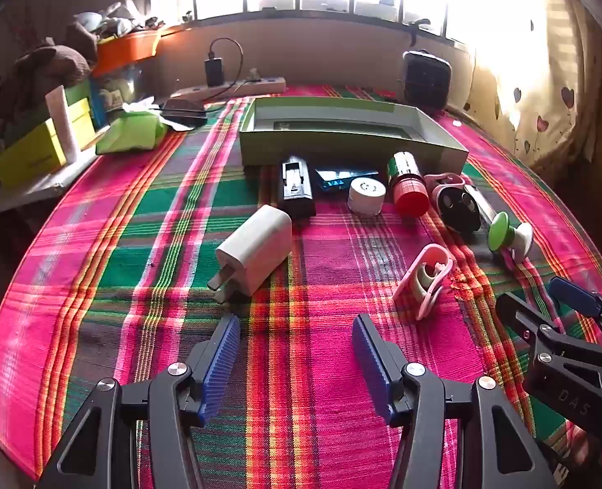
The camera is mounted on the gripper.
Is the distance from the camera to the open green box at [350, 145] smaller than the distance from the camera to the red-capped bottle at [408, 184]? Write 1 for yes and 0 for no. 0
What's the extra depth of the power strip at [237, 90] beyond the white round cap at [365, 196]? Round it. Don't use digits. Twenty-eight centimetres
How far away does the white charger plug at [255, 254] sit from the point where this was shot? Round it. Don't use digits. Twelve centimetres
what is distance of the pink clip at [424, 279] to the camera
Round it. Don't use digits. Thirteen centimetres
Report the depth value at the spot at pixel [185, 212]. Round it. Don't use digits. Nineteen centimetres
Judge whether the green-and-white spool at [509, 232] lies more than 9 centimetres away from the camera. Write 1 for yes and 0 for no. 1
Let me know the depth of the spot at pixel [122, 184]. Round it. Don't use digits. Twenty-two centimetres
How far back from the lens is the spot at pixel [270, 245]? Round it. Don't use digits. Thirteen centimetres
